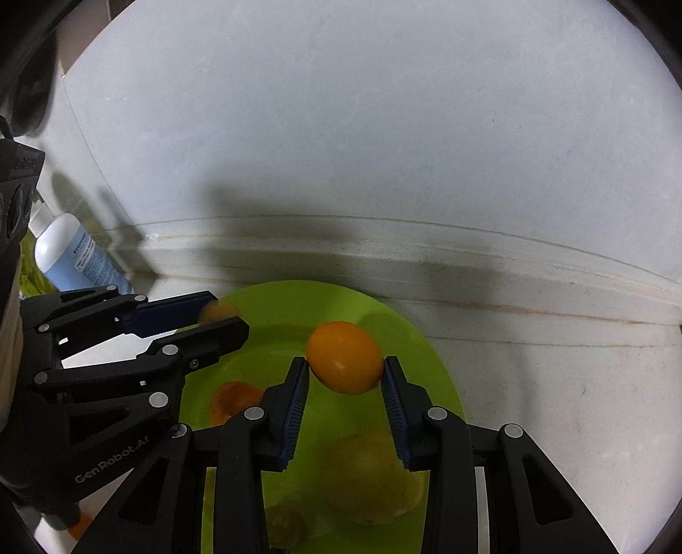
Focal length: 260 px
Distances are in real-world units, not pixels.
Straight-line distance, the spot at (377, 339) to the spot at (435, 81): 15 centimeters.
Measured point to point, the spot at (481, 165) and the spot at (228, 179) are 15 centimeters apart.
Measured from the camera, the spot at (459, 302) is 19 centimeters away.
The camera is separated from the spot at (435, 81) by 8 centimeters.
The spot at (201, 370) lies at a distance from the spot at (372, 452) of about 13 centimeters.
